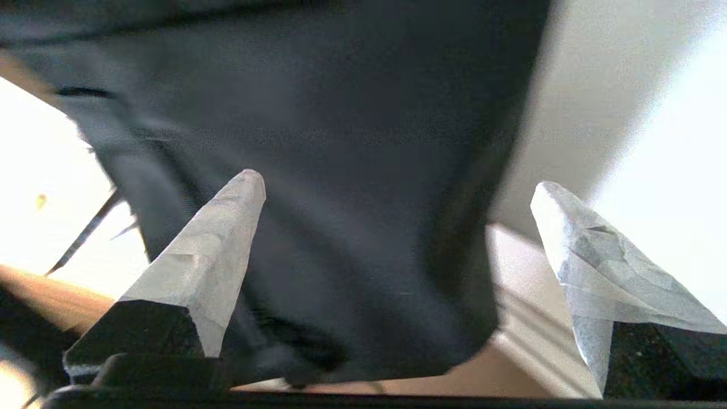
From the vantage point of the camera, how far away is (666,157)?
25.0 cm

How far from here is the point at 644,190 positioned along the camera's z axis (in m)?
0.253

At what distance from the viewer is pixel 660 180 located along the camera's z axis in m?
0.248

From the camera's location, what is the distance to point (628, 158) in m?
0.266

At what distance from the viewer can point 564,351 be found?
0.591 metres

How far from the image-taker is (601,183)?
0.901 feet
